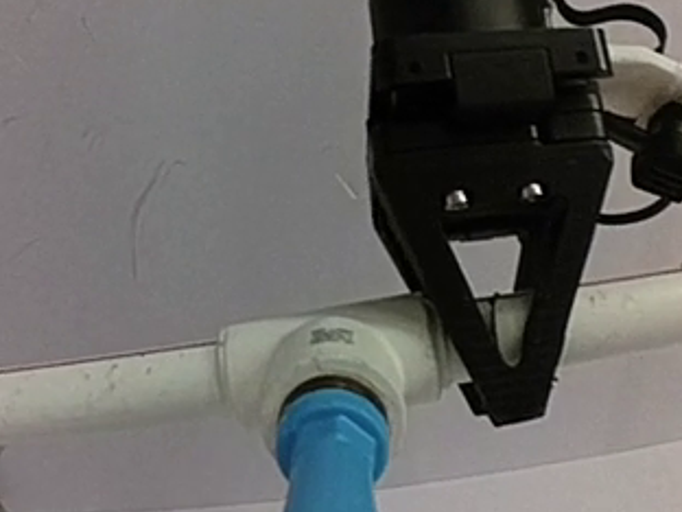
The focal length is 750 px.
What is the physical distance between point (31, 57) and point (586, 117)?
0.499 m

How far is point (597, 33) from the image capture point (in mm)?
192

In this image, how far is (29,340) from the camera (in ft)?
2.296

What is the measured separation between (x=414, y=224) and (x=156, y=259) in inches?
19.57

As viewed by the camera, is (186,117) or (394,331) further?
(186,117)

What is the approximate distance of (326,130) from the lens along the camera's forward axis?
0.604 m

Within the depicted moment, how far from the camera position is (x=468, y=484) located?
80.8 cm

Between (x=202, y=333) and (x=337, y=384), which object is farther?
(x=202, y=333)

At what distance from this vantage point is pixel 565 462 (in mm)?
812

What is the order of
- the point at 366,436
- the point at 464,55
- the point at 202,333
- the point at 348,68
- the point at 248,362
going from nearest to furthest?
the point at 366,436 → the point at 464,55 → the point at 248,362 → the point at 348,68 → the point at 202,333

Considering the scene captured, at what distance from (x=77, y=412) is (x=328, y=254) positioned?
45.1 cm

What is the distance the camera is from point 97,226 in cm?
64.0

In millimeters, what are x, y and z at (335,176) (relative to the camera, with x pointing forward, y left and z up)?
(625, 5, 66)

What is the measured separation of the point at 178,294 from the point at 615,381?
457 mm

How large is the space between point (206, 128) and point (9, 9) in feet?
0.622

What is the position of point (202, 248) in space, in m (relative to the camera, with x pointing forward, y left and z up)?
(0.654, 0.122, 0.007)

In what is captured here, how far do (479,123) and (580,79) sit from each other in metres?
0.031

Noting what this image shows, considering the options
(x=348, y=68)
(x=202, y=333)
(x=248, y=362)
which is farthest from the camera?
(x=202, y=333)

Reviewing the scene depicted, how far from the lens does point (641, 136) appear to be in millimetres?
226

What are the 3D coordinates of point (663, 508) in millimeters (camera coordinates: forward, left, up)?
(732, -346, -273)

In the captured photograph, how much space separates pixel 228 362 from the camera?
0.213 metres

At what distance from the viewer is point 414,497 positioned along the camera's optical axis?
80.3 centimetres

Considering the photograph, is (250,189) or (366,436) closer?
(366,436)
